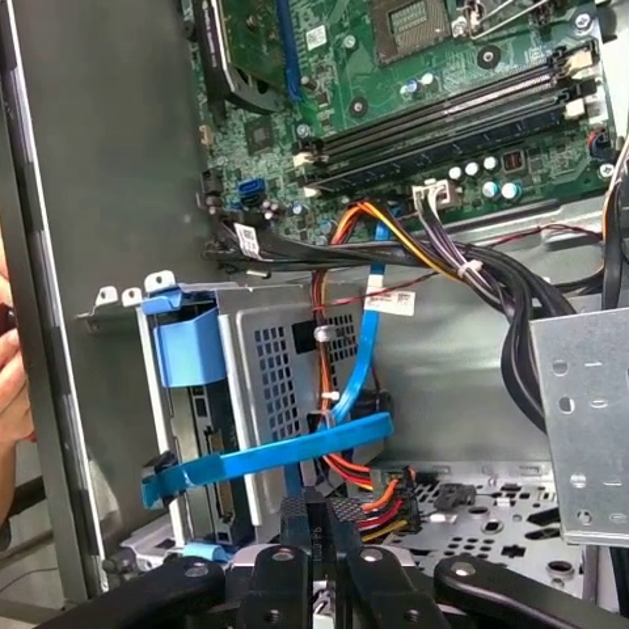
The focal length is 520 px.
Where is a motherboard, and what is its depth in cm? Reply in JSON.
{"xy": [336, 104], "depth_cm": 32.1}
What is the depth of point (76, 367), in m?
0.243
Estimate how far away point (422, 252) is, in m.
0.244
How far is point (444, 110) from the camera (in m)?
0.281
